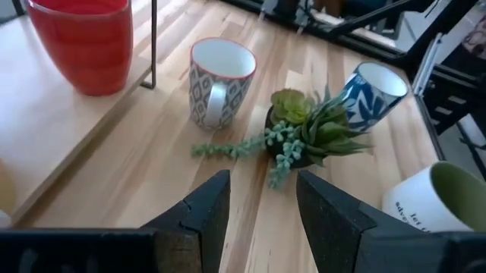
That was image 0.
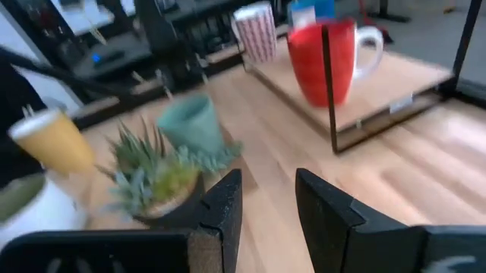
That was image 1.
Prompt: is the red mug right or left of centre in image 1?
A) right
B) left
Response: A

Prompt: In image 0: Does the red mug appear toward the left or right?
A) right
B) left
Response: B

